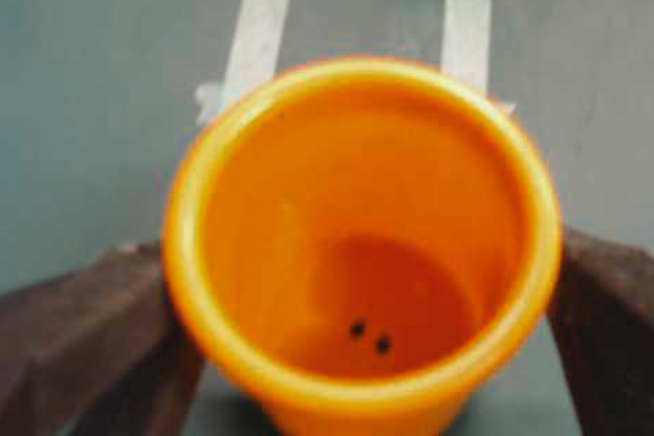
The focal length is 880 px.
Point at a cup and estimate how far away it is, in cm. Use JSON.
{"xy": [362, 218], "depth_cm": 16.1}
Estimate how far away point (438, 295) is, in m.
0.166
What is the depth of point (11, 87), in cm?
21.3
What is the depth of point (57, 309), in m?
0.098
